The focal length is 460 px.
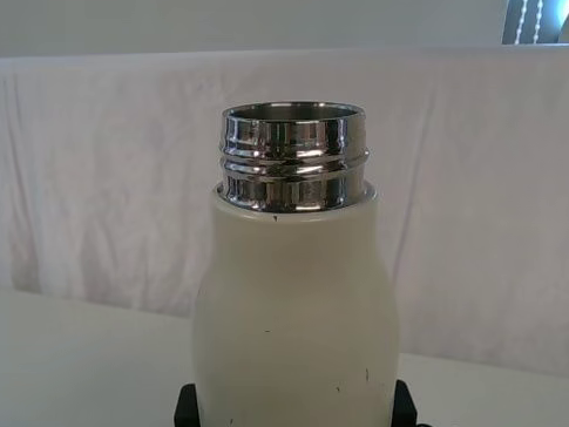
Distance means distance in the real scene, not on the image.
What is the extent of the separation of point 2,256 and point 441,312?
0.656m

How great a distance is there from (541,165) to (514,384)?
0.216 metres

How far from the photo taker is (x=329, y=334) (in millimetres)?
125

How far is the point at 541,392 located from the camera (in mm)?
428

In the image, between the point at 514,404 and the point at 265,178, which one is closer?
the point at 265,178

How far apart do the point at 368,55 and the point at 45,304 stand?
1.660ft

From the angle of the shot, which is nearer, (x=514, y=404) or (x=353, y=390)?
(x=353, y=390)

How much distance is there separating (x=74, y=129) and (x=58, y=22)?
0.313 meters

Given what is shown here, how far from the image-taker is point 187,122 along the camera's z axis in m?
0.563

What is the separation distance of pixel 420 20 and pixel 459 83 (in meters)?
0.251

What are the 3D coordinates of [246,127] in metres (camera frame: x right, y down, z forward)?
(-0.010, -0.022, 0.119)

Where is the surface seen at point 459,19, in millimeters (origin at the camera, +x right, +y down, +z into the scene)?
(240, -266, 656)

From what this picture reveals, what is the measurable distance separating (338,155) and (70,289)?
2.228 ft

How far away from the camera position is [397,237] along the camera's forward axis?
516mm

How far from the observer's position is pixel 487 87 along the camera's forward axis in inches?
18.04

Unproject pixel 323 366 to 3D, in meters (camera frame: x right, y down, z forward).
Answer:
(0.011, 0.043, 0.126)

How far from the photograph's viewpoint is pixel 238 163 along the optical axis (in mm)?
122

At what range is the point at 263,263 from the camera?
0.401 ft

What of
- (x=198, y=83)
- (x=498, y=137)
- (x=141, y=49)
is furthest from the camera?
(x=141, y=49)

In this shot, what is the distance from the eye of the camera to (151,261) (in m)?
0.633

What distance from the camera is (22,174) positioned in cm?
66.0

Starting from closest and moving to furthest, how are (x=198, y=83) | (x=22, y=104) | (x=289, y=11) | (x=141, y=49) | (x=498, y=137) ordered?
1. (x=498, y=137)
2. (x=198, y=83)
3. (x=22, y=104)
4. (x=289, y=11)
5. (x=141, y=49)

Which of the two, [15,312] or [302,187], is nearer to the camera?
[302,187]
